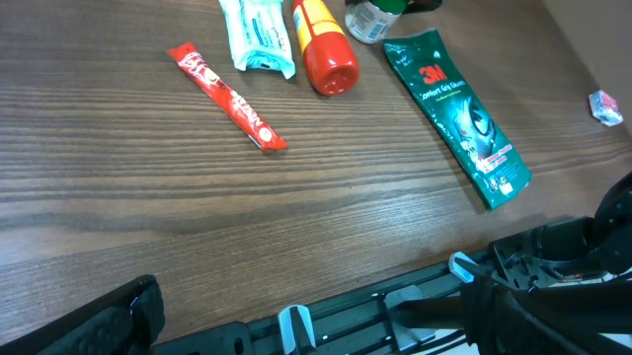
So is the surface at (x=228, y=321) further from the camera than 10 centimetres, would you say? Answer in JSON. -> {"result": true}
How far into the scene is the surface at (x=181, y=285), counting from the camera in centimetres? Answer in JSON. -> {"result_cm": 26.2}
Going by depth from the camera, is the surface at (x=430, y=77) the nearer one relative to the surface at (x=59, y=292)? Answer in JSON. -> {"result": false}
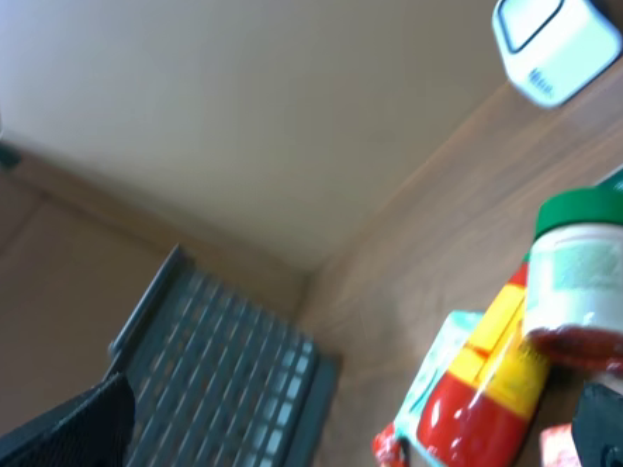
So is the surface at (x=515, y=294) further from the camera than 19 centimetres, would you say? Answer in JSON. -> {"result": true}
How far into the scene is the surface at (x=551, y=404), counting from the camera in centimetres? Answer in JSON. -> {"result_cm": 27.2}
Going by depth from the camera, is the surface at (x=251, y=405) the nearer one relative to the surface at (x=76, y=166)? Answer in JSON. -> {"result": true}
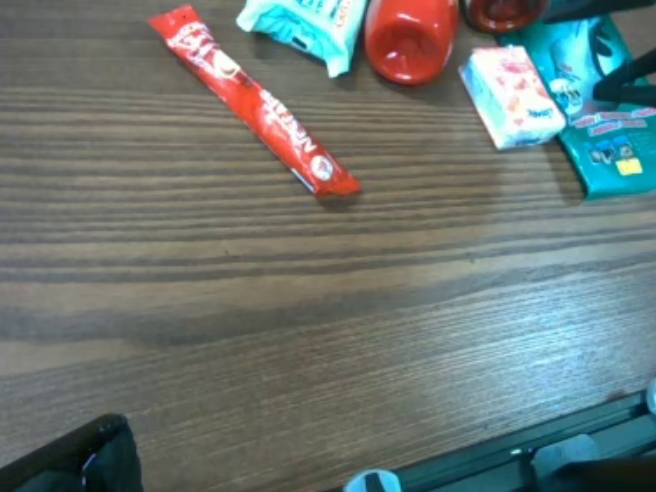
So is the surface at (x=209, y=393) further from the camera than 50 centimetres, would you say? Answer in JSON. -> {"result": false}
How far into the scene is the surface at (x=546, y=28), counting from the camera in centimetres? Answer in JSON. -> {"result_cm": 44.8}
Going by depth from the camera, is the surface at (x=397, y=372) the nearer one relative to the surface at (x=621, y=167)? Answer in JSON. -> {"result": true}
